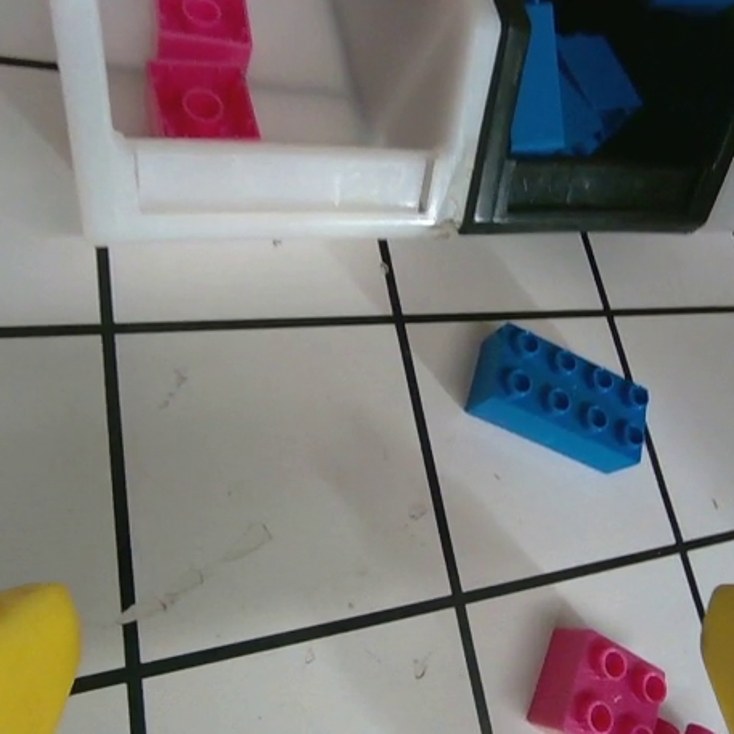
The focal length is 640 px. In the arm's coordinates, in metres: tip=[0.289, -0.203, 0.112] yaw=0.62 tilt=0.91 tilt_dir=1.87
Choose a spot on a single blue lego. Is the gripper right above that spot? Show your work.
Single blue lego: pixel (559, 397)
Spot straight below the gripper: (251, 628)
Gap right in the image ≈ 0.098 m
Gap up in the image ≈ 0.077 m
Image right, in the arm's axes = (cos(yaw), sin(yaw)) = (cos(0.62), sin(0.62)) = (0.814, 0.581)
Image up, in the arm's axes = (-sin(yaw), cos(yaw)) = (-0.581, 0.814)
Move = gap right · image right + gap up · image up = 0.098 · (0.814, 0.581) + 0.077 · (-0.581, 0.814) = (0.035, 0.120) m
Goal = tip + move = (0.289, -0.203) + (0.035, 0.120) = (0.324, -0.083) m
Length of the move = √(0.035² + 0.120²) = 0.125 m
Lined up (within 0.02 m)? 0.125 ≥ 0.02, so no
